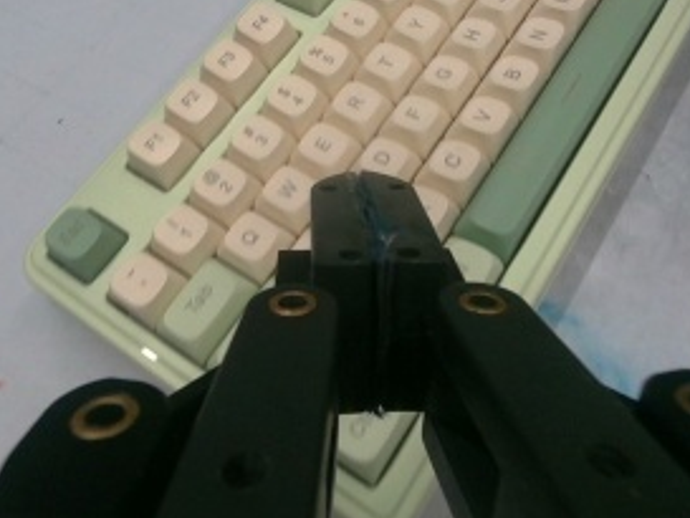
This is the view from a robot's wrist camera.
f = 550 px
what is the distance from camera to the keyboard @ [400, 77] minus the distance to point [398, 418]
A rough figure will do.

roughly 4 cm

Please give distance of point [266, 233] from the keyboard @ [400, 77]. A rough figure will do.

roughly 7 cm

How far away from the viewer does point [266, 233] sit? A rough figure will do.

roughly 16 cm

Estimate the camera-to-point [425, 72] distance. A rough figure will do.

roughly 18 cm

